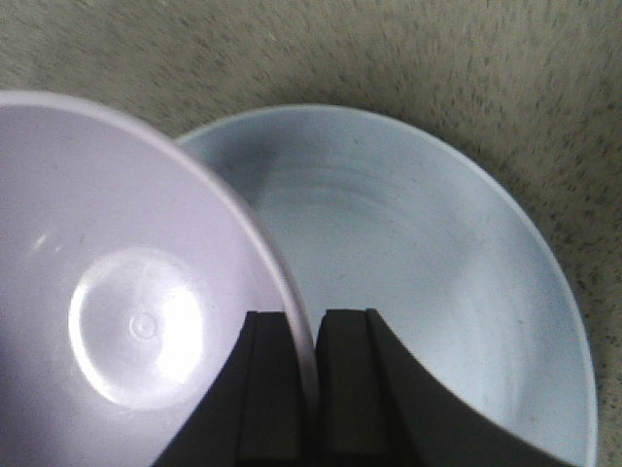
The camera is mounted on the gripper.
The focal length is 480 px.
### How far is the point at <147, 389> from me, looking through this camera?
~165 mm

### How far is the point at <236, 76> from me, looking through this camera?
~266 mm

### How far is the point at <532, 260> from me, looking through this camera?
~185 mm

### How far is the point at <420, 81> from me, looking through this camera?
~240 mm

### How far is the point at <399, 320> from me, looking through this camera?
~207 mm

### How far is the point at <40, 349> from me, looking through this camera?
~163 mm

